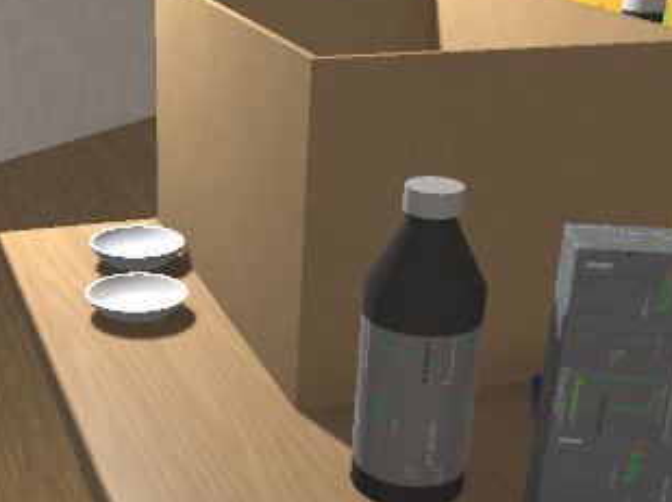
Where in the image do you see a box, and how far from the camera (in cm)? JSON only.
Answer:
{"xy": [651, 387], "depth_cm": 56.3}

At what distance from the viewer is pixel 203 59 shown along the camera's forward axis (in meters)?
0.86

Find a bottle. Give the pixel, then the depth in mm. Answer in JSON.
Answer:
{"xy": [418, 355], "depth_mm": 589}

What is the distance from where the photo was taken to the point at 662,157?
29.74 inches

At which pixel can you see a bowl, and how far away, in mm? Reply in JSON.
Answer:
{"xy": [135, 296], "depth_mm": 870}

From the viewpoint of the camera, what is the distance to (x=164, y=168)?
1008mm

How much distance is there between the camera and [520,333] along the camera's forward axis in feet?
2.51

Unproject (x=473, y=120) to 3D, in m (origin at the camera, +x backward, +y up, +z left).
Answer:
(-0.696, 0.076, -0.079)

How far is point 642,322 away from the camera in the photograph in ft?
1.81

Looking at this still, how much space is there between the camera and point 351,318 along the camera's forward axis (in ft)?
2.34

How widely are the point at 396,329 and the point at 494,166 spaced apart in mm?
166

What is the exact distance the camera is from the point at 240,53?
0.77 meters

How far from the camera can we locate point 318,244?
2.252ft

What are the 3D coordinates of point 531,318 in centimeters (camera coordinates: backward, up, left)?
(-76.3, -4.4, -12.6)

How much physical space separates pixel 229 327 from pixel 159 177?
9.48 inches

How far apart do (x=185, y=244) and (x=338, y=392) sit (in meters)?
0.28
